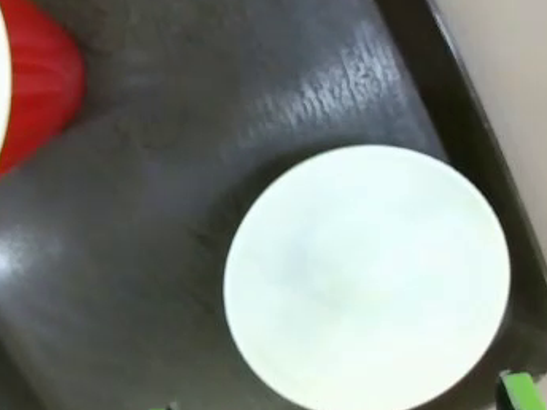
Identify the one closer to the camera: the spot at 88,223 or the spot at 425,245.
Pretty sure it's the spot at 425,245.
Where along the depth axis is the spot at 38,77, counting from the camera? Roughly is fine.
19 cm.
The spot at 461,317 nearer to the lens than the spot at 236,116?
Yep.
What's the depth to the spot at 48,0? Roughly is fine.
That's 24 cm.
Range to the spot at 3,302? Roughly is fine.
About 28 cm from the camera.
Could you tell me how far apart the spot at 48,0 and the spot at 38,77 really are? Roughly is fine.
Looks like 8 cm.
